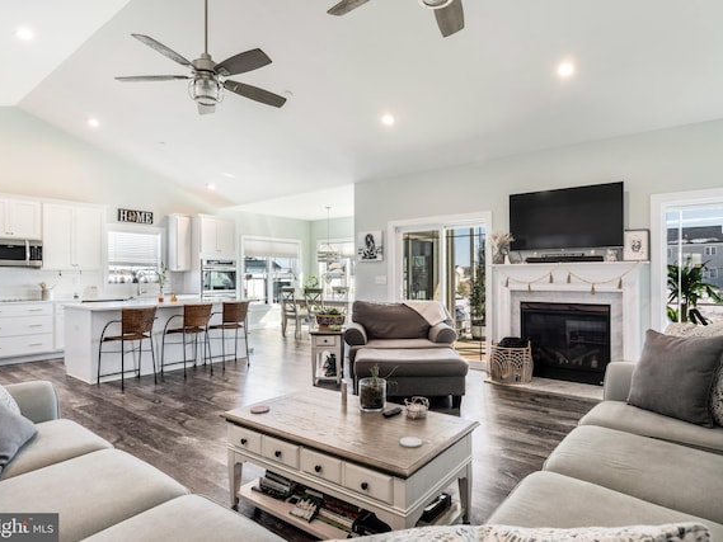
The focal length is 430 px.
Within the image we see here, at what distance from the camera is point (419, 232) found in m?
6.33

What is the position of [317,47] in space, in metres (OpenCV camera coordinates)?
(-0.42, -2.14, 4.17)

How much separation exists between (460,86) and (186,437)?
3929 mm

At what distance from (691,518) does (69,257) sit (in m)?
8.14

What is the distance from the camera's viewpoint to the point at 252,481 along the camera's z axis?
97.9 inches

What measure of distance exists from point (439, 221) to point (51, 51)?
16.8 feet

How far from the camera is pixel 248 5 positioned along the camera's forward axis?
388 centimetres

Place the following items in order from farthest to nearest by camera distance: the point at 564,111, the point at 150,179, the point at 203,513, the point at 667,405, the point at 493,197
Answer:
the point at 150,179, the point at 493,197, the point at 564,111, the point at 667,405, the point at 203,513

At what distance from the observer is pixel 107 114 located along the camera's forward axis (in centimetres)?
648

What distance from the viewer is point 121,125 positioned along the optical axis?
669 centimetres

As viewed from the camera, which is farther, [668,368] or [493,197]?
[493,197]

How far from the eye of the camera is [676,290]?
4.43 metres

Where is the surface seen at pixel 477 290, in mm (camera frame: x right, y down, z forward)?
(1576, 259, 5835)

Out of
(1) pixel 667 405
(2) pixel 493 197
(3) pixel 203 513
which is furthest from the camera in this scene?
(2) pixel 493 197

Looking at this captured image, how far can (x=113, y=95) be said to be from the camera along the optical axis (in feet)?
19.5

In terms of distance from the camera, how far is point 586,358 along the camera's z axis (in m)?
4.82

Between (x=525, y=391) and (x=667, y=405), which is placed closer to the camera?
(x=667, y=405)

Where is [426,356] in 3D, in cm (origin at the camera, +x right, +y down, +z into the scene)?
(61, 80, 404)

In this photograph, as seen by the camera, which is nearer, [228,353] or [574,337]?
[574,337]

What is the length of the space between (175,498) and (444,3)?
2.56 m

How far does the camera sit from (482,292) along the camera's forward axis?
18.9 ft

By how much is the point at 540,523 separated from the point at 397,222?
5351mm

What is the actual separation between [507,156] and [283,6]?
3.08 metres
